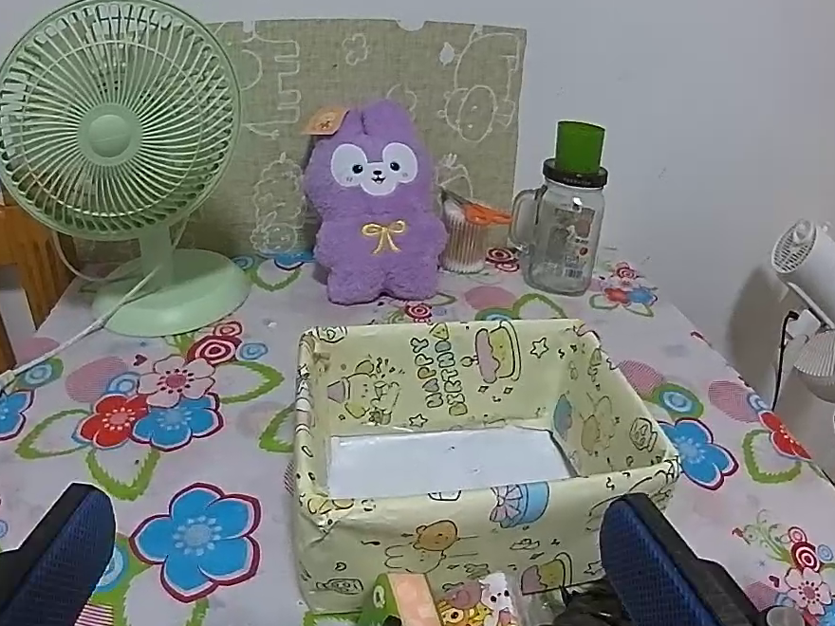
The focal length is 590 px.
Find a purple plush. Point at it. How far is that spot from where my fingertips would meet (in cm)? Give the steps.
Where the fingertips would meet: at (353, 473), depth: about 13.1 cm
Purple plush: at (375, 219), depth: about 57.8 cm
Forward = object depth - fingertip depth = 57.8 - 13.1 = 44.7 cm
Right of the fingertips: about 2.1 cm
Down from the fingertips: about -13.7 cm
Total distance = sqrt(forward^2 + right^2 + down^2) = sqrt(44.7^2 + 2.1^2 + (-13.7)^2) = 46.8 cm
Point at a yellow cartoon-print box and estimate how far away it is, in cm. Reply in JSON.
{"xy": [482, 527], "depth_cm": 25.2}
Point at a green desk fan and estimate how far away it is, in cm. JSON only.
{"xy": [121, 162], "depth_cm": 42.2}
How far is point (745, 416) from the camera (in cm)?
43.0
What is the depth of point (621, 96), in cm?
65.0
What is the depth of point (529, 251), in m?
0.63
